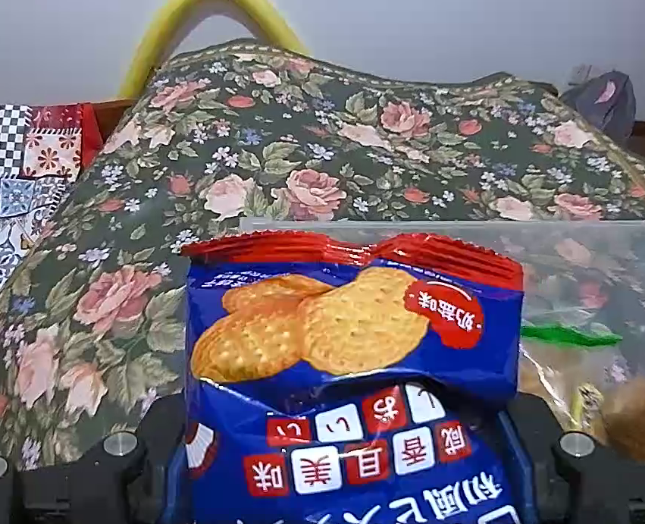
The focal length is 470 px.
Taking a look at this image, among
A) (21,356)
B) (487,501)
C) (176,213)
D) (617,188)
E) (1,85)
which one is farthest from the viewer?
(1,85)

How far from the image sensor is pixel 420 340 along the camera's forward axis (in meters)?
0.085

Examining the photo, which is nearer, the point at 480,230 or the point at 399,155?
the point at 480,230

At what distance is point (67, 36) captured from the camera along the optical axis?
111.8 centimetres

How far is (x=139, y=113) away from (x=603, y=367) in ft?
1.547

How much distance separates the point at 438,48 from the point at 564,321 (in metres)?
1.283

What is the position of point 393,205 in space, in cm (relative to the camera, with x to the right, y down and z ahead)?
(5.8, -4.6, 37.4)

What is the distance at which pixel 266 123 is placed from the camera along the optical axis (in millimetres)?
434

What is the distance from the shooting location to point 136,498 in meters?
0.068

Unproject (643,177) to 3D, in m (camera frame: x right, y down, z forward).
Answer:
(0.358, -0.091, 0.426)

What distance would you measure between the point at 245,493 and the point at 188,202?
324 millimetres

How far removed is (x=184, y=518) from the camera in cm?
7.0

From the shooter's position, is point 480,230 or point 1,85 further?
point 1,85

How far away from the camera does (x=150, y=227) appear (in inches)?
13.60

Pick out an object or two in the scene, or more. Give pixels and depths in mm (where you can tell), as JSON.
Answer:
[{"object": "blue cracker packet", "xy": [358, 343], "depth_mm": 85}, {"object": "floral cover", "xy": [351, 139], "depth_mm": 456}, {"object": "clear plastic box", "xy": [639, 237]}]

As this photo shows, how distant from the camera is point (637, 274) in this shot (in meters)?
0.255

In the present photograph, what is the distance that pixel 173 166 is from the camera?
0.392 m

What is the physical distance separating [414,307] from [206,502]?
5.4 cm
